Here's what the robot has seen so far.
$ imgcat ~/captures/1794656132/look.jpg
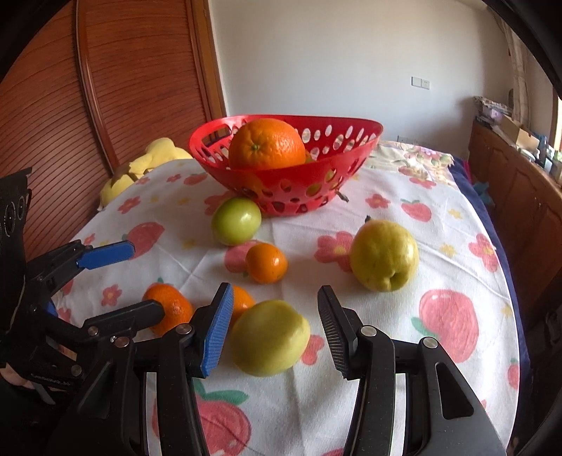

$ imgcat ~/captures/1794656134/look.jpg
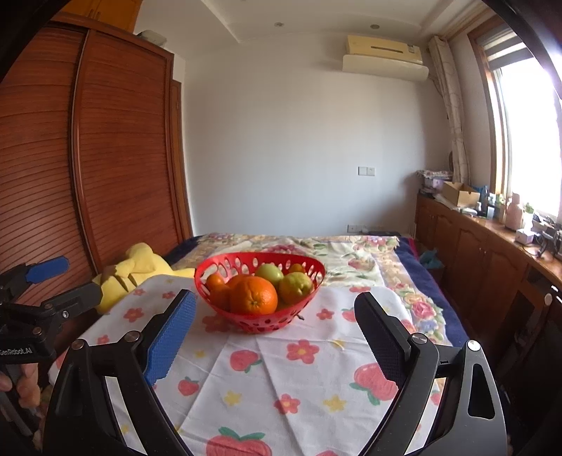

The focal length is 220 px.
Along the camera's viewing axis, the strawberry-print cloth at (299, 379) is 26 centimetres out.
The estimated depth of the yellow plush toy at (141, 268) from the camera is 71 centimetres.
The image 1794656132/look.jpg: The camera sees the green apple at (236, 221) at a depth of 21 centimetres.
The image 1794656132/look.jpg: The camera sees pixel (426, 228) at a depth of 22 centimetres.
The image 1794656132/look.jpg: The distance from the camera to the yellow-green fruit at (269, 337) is 11 centimetres.
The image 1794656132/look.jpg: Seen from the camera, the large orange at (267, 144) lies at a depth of 17 centimetres.
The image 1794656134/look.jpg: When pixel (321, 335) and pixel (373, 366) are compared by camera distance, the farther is pixel (321, 335).
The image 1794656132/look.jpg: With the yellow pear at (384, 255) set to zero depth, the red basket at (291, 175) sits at 4 centimetres.
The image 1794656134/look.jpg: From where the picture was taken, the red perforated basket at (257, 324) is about 32 centimetres away.
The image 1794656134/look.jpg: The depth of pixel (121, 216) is 86 centimetres.
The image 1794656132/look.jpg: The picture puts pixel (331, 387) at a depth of 12 centimetres.
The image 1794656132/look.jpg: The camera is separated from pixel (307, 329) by 12 centimetres.
